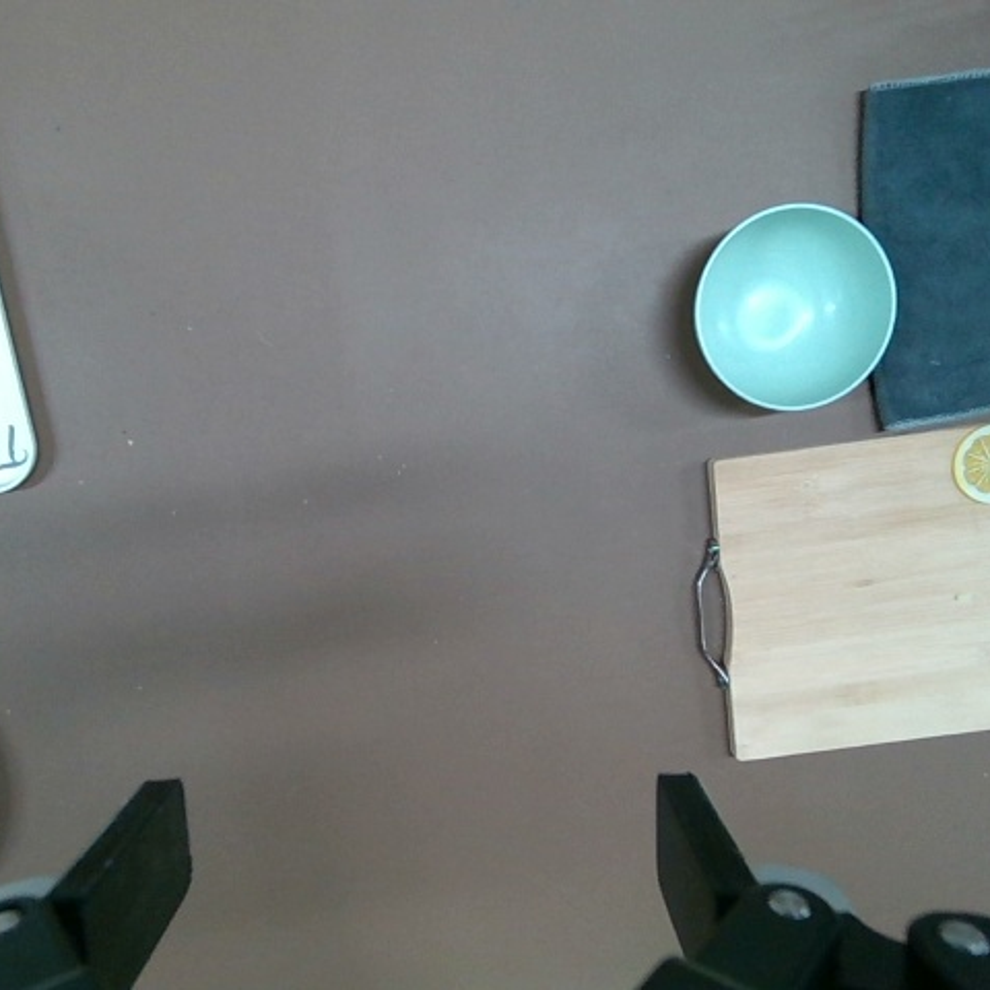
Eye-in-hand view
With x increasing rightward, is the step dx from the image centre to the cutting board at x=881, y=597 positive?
yes
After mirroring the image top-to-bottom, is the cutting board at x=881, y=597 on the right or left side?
right
